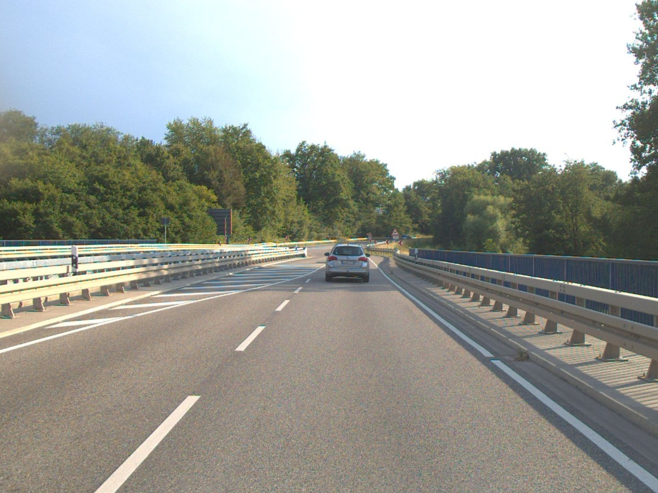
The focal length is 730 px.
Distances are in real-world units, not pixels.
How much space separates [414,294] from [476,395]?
1552cm

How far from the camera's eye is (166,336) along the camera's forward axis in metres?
11.7

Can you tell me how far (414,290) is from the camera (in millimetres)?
25245

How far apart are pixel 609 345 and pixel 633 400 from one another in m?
2.45

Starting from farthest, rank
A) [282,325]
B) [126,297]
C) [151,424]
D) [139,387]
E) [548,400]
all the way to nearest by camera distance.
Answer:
[126,297], [282,325], [139,387], [548,400], [151,424]

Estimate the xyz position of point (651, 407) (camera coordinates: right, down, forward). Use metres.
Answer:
(2.88, 1.37, 6.36)

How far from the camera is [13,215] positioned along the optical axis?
70703mm

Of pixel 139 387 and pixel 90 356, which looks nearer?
pixel 139 387

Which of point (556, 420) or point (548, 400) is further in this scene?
point (548, 400)

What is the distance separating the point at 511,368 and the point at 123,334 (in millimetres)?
6515

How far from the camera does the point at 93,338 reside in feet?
38.1

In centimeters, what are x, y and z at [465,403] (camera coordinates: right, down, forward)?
(133, 145, 699)

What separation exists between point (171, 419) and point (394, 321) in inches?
341

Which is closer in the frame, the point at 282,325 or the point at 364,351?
the point at 364,351

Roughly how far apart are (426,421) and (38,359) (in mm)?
5551

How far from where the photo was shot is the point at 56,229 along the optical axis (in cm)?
7192

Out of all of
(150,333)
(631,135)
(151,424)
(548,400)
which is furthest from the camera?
(631,135)

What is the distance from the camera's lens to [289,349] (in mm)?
10478

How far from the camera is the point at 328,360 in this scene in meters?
9.51

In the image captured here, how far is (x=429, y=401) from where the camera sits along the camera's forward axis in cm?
703

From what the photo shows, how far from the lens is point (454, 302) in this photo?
1827 centimetres

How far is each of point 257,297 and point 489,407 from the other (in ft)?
46.0

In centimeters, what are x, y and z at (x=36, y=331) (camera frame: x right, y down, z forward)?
(-481, 134, 1216)
